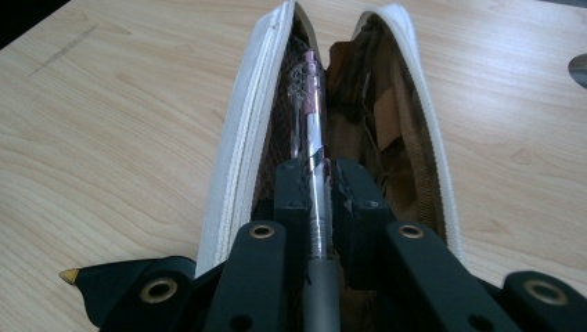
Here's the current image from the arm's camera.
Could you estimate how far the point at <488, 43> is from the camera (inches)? 10.5 in
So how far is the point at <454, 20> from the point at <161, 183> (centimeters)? 30.2 cm
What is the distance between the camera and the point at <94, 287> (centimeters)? 17.8 cm
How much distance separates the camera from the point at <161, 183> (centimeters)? 22.5 cm
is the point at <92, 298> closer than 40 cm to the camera Yes
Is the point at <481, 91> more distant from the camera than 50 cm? No
